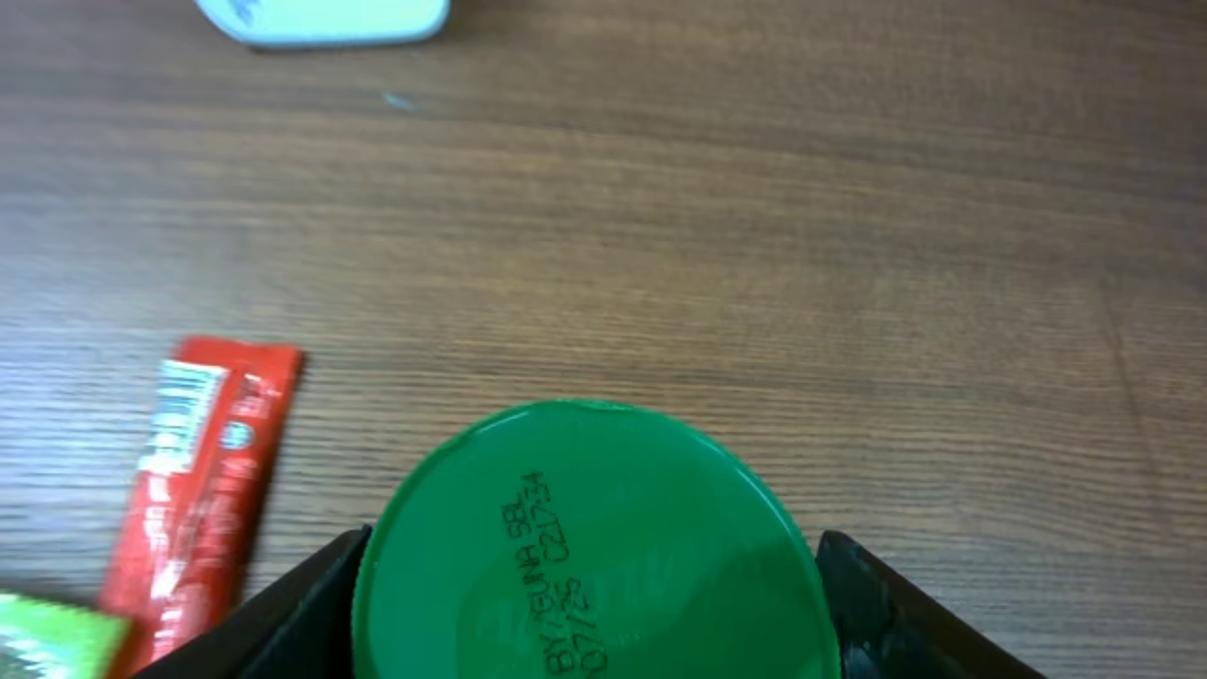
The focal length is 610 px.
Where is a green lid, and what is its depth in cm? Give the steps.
Location: (589, 553)
Edge pixels: (370, 540), (802, 540)
Size in the image = 802 - 370 = 432 px
Actual size ≈ 5.4 cm
Distance = focal length * actual size / size in the image = 610 * 5.4 / 432 = 7.6 cm
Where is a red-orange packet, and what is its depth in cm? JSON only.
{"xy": [174, 581], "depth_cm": 15.3}
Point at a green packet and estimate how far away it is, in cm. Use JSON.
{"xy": [61, 640], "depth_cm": 13.8}
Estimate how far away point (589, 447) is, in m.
0.079
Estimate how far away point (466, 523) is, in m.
0.075
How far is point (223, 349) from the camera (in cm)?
18.5
